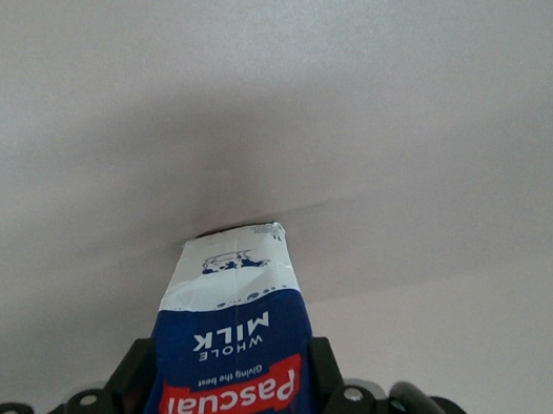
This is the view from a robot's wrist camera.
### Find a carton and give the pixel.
(234, 311)

